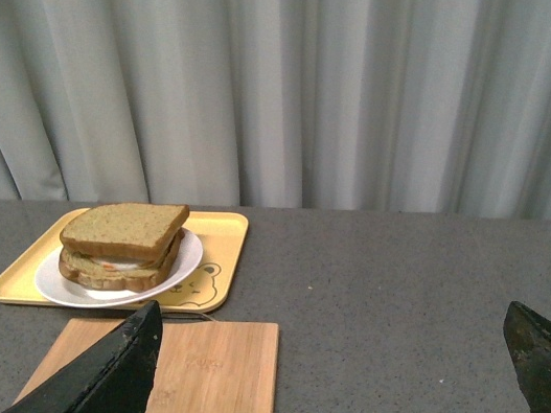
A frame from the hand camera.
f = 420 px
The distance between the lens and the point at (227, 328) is 46 centimetres.
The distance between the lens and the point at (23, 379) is 42 centimetres.
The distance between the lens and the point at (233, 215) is 68 centimetres.
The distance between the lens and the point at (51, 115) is 69 centimetres.
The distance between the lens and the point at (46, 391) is 7 centimetres.
